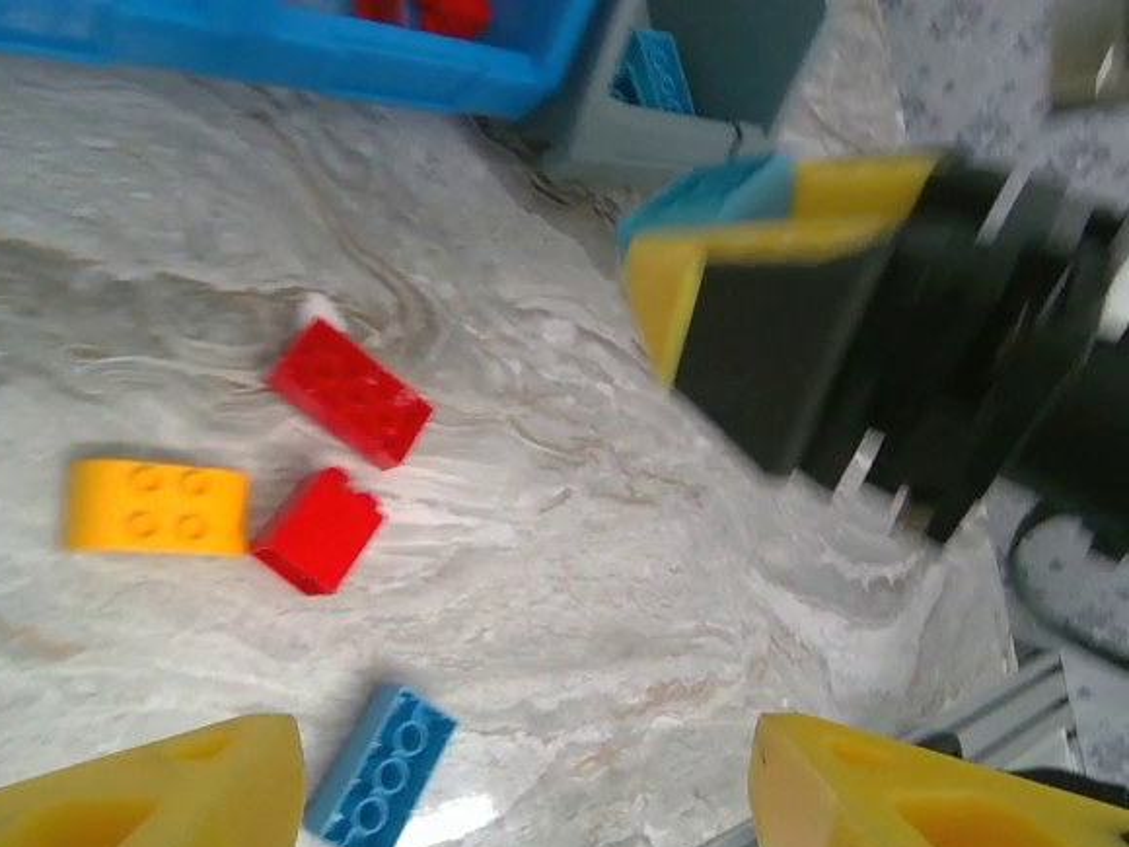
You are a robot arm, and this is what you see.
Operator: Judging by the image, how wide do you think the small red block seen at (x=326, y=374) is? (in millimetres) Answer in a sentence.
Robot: A grasp on the small red block seen at (x=326, y=374) requires a jaw opening of about 34 mm.
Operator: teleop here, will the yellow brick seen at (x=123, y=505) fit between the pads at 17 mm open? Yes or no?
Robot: No.
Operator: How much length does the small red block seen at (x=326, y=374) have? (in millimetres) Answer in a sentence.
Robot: From one end to the other, the small red block seen at (x=326, y=374) is roughly 63 mm.
